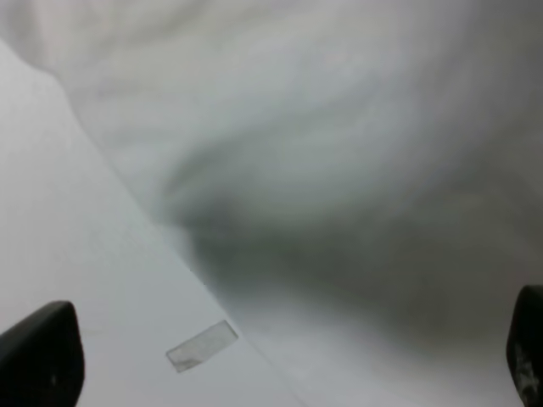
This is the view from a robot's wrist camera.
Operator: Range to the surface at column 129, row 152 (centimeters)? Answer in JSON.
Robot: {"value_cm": 20.2}
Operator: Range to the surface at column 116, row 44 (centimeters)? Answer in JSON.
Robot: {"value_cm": 18.9}
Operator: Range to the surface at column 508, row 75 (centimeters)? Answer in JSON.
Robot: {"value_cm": 20.6}
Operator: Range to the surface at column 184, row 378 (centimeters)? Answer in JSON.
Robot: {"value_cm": 23.8}
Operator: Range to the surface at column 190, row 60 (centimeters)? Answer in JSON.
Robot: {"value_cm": 19.4}
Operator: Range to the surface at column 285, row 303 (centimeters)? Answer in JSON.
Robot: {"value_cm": 23.3}
